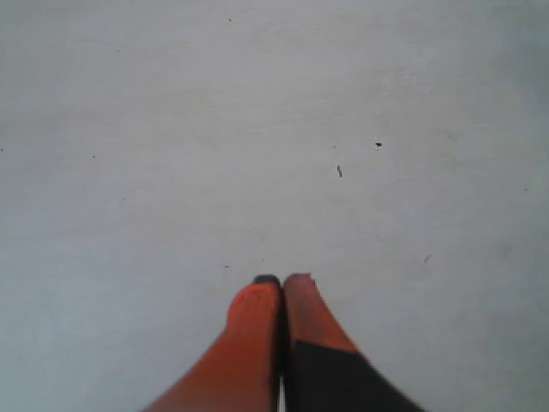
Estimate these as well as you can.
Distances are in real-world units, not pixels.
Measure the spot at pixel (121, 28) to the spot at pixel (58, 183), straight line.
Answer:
137 millimeters
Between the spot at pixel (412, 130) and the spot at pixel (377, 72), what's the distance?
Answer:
54 millimeters
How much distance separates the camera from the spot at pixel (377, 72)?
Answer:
377 millimeters
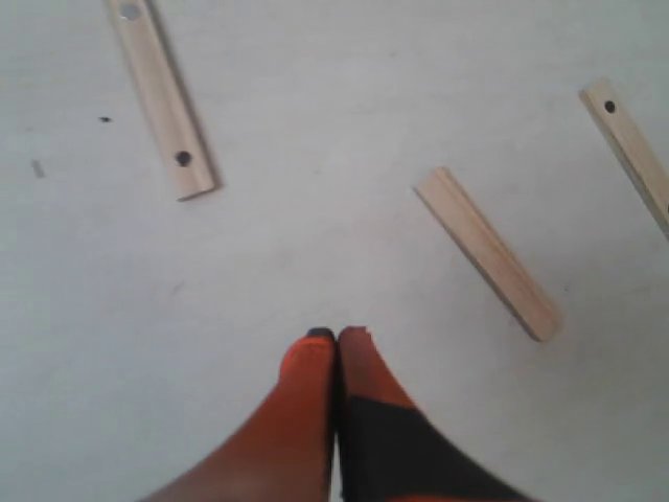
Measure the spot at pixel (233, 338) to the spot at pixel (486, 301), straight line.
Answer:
138 millimeters
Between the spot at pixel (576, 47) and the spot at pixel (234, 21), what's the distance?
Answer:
210 millimeters
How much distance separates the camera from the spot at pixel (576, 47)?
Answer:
323 millimeters
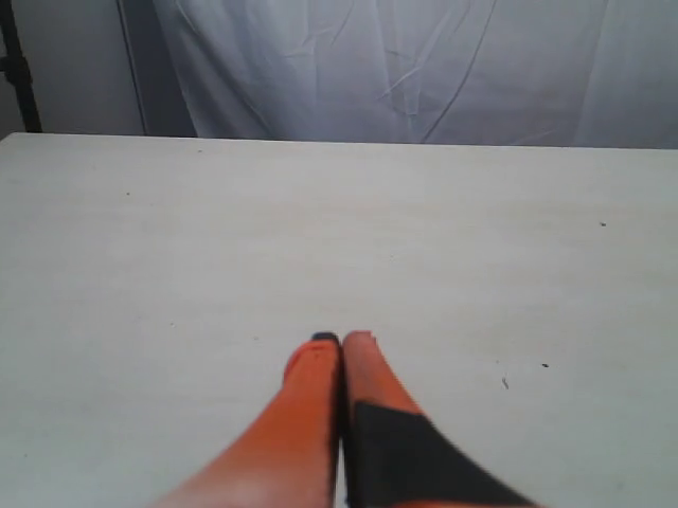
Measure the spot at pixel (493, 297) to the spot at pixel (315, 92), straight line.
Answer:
534 millimeters
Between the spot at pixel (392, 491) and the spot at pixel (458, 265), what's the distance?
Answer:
414 millimeters
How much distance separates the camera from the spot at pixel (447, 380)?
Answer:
351 millimeters
